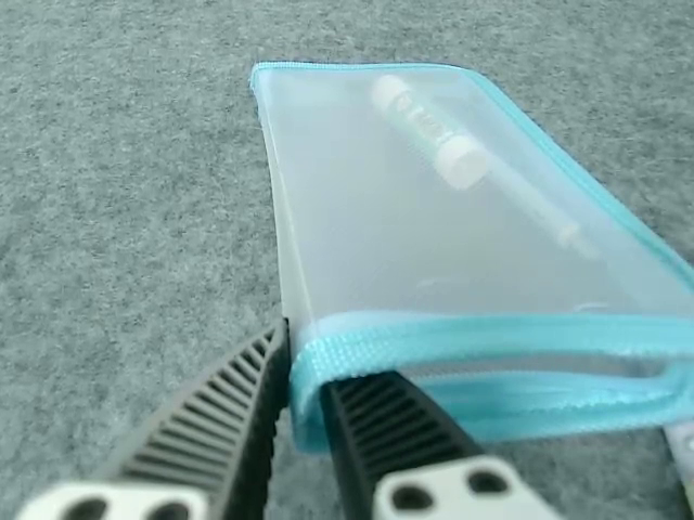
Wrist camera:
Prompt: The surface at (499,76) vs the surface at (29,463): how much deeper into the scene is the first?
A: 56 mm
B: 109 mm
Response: B

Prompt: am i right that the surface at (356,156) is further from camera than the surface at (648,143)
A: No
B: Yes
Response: A

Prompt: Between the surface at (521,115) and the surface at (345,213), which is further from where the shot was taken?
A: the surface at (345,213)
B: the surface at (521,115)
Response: B

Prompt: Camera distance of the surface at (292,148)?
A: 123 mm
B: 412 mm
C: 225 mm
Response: C

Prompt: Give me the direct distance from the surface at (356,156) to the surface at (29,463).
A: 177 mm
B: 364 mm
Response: A

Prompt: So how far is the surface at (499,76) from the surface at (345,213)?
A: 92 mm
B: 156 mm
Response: B

